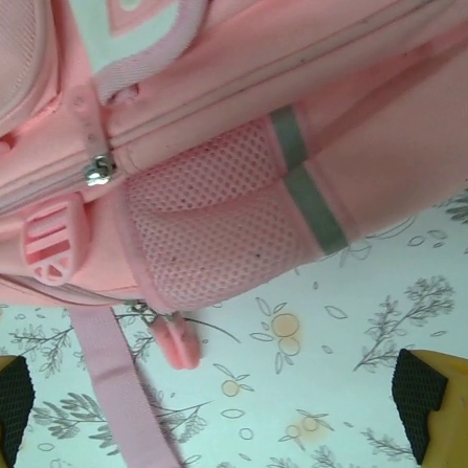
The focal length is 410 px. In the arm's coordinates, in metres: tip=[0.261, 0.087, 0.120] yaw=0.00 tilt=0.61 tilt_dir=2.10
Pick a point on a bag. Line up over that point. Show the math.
Bag: at (97, 137)
Going straight down, the gripper lands at: (284, 306)
Offset right in the picture ~ -0.067 m
Offset up in the picture ~ 0.075 m
Picture right, in the arm's axes = (cos(yaw), sin(yaw)) = (cos(0.00), sin(0.00)) = (1.000, 0.000)
Picture up, in the arm's axes = (-sin(yaw), cos(yaw)) = (0.000, 1.000)
Move = offset right * picture right + offset up * picture up = -0.067 * (1.000, 0.000) + 0.075 * (0.000, 1.000) = (-0.067, 0.075) m
Goal = tip + move = (0.261, 0.087) + (-0.067, 0.075) = (0.194, 0.162) m
Distance to move = sqrt((-0.067)**2 + 0.075**2) = 0.101 m
Already lined up (within 0.02 m)? 0.101 >= 0.02, so no
